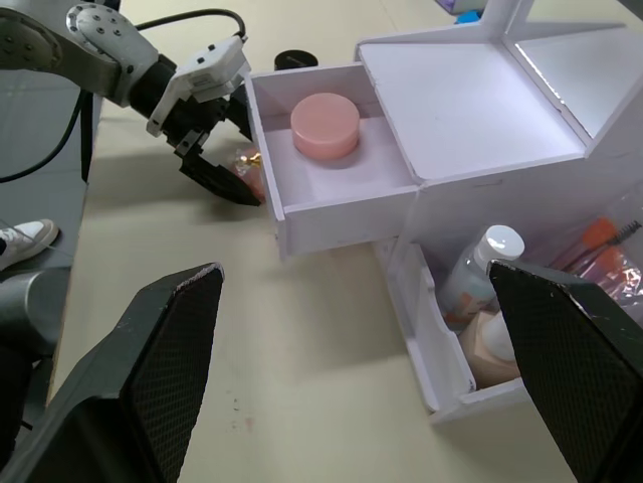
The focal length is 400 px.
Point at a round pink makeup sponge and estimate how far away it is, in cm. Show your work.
Position in the image: (325, 121)
Endpoints: (291, 126), (358, 126)
Size in pixels = 358 − 291 = 67 px
Physical size ≈ 4.9 cm
Depth = focal length × physical size ÷ size in pixels = 400 × 4.9 ÷ 67 = 29.3 cm
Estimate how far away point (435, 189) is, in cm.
23.5
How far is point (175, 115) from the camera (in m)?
0.32
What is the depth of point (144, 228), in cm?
34.6
